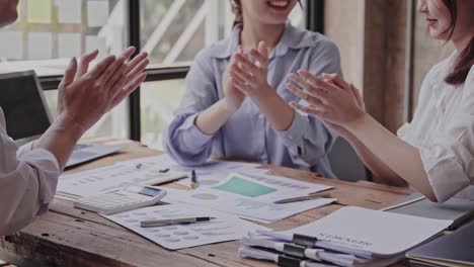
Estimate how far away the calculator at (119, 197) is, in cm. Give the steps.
Edges: (77, 208), (163, 189)
Actual size parallel to the image plane ≈ 17.8 cm
Size in the image = √((163 - 77)² + (208 - 189)²) = 88 px
Focal length ≈ 1110 px
Distance from the camera = focal length × actual size / size in the image = 1110 × 17.8 / 88 = 224.5 cm
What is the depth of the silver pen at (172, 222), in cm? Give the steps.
Edges: (139, 224), (214, 218)
Actual size parallel to the image plane ≈ 14.1 cm
Size in the image = √((214 - 139)² + (224 - 218)²) = 75 px
Distance from the camera = focal length × actual size / size in the image = 1110 × 14.1 / 75 = 208.7 cm
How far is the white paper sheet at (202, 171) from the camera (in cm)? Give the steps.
Edges: (115, 164), (259, 166)
Actual size parallel to the image plane ≈ 34.1 cm
Size in the image = √((259 - 115)² + (166 - 164)²) = 144 px
Distance from the camera = focal length × actual size / size in the image = 1110 × 34.1 / 144 = 262.9 cm
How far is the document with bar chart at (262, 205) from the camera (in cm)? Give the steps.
Edges: (164, 201), (335, 199)
Actual size parallel to the image plane ≈ 34.9 cm
Size in the image = √((335 - 164)² + (201 - 199)²) = 171 px
Distance from the camera = focal length × actual size / size in the image = 1110 × 34.9 / 171 = 226.5 cm
